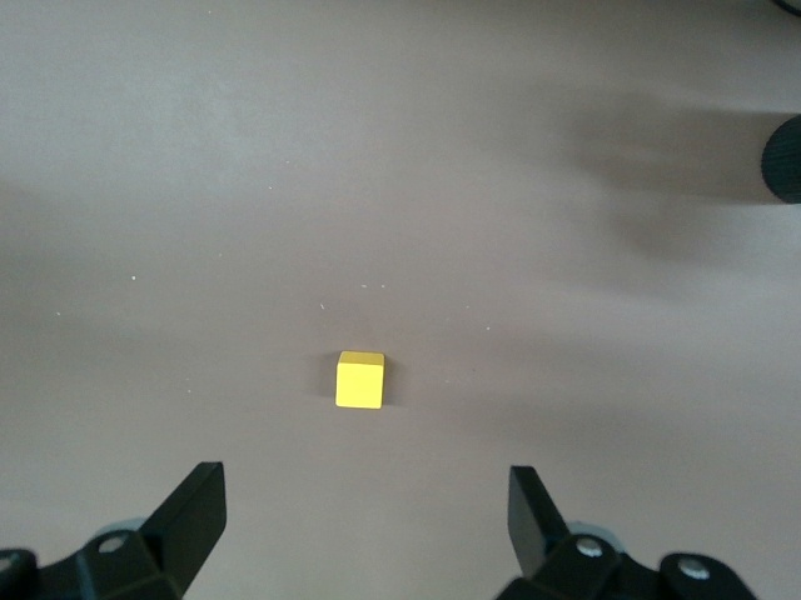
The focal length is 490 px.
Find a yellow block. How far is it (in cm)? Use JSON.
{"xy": [359, 369], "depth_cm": 52.5}
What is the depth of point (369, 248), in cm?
54.3
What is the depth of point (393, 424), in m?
0.585
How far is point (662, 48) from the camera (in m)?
0.497
